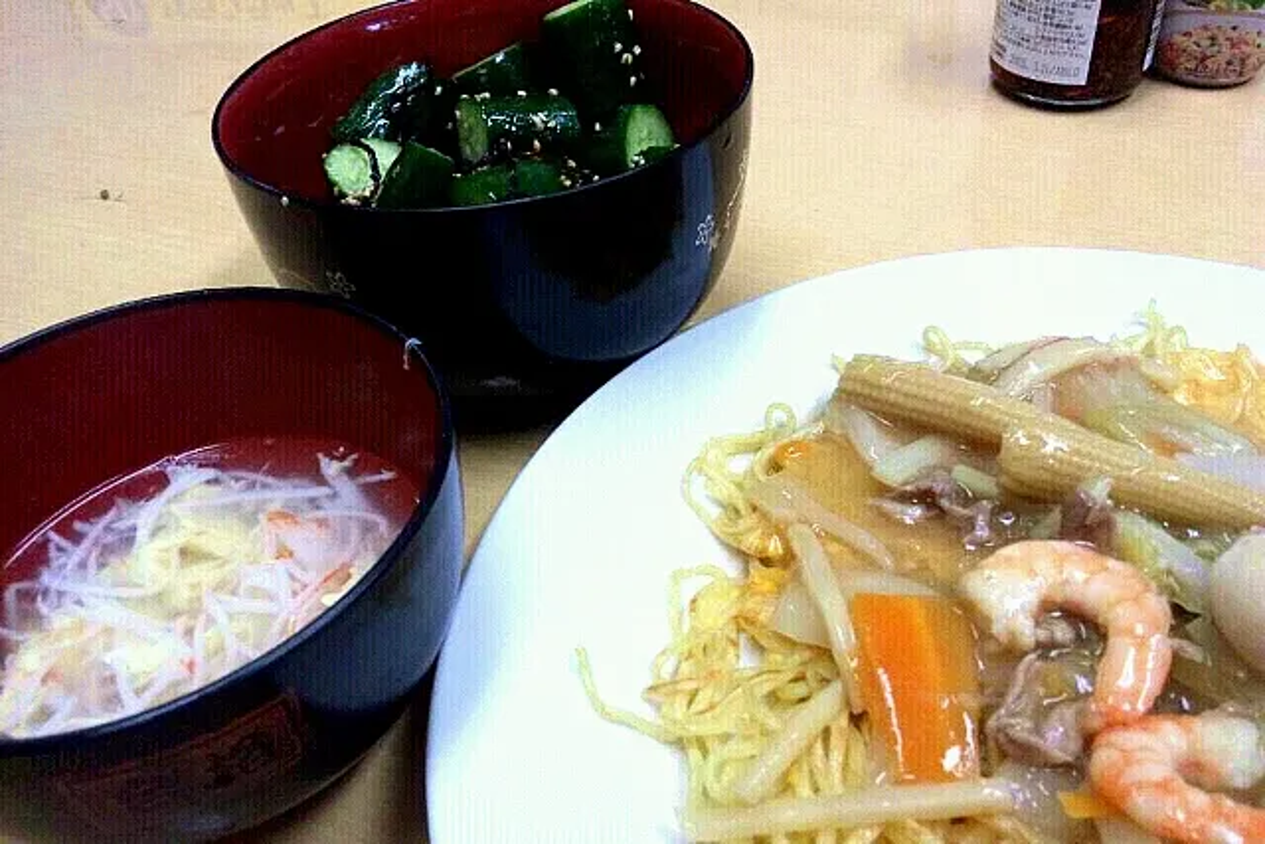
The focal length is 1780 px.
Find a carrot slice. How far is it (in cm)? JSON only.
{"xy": [920, 684], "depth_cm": 36.2}
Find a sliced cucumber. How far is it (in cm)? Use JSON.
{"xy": [514, 125], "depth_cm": 45.1}
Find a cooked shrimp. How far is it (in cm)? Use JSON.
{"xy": [1090, 599], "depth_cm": 36.0}
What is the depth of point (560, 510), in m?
0.397
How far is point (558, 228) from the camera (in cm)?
38.9
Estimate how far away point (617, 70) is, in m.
0.467
